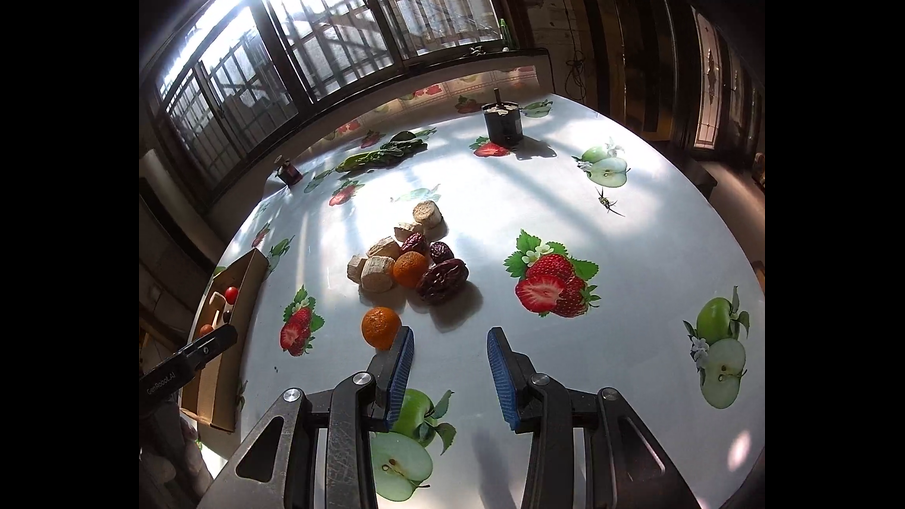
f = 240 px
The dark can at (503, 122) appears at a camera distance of 30.2 cm.
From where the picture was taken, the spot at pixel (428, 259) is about 22.8 cm away.
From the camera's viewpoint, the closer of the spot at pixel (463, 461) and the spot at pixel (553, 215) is the spot at pixel (463, 461).
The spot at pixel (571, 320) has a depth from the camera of 15.4 cm.
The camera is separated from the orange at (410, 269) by 19.7 cm.
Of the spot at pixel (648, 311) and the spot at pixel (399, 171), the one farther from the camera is the spot at pixel (399, 171).
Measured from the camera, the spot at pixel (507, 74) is 43.6 cm away.
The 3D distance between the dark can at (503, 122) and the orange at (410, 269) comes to 26.9 cm.
